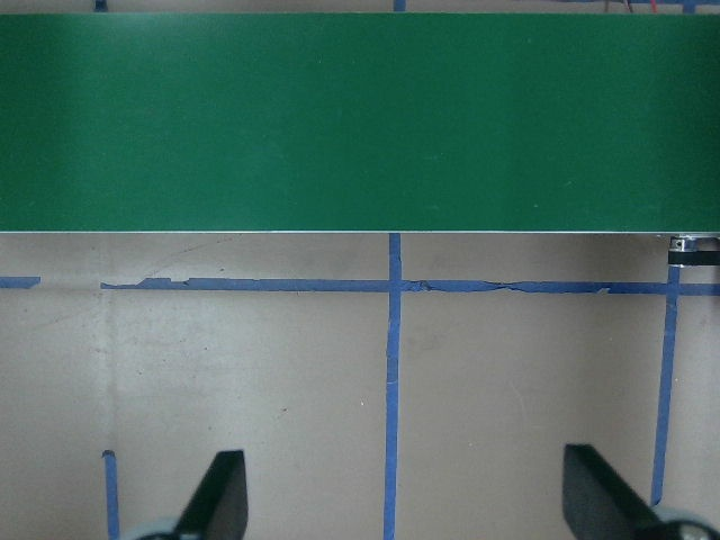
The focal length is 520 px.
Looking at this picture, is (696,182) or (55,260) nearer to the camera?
(696,182)

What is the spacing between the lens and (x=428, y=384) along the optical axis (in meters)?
0.453

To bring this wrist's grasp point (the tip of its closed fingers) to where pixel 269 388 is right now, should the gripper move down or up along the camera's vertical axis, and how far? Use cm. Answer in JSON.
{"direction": "down", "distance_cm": 4.5}

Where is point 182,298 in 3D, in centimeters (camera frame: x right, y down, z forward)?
(-15.2, 2.4, 44.4)

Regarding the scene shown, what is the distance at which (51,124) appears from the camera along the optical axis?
363 millimetres

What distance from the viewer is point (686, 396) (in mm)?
456

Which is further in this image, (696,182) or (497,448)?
(497,448)

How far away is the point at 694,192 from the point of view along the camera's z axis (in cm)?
36.9

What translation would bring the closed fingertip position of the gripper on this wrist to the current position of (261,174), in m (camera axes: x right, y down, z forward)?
(-0.082, -0.124, 0.204)

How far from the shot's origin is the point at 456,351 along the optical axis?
450 millimetres

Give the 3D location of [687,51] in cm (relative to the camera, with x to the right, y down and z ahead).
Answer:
(22.6, -15.2, 36.1)

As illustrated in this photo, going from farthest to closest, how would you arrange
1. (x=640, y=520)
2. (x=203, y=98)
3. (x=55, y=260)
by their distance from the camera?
(x=55, y=260) → (x=203, y=98) → (x=640, y=520)

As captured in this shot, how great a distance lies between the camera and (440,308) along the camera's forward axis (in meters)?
0.446

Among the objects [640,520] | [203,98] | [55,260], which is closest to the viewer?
[640,520]

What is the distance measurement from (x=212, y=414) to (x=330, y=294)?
0.484ft

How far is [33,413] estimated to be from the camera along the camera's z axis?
17.85 inches

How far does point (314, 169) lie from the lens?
0.365m

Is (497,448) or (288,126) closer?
(288,126)

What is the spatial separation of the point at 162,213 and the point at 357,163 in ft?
0.459

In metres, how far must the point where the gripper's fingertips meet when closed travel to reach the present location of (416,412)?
0.305

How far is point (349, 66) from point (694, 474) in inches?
17.92

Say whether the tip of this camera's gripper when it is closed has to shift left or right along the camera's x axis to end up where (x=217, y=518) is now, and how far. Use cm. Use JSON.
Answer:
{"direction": "left", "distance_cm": 4.4}

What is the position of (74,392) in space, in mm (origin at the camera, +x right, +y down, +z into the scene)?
(-249, 106, 452)

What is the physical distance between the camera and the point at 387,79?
36.1 cm

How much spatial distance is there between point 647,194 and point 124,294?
16.38 inches

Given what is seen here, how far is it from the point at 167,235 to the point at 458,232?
9.52 inches

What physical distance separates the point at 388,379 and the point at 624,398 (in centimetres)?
20.7
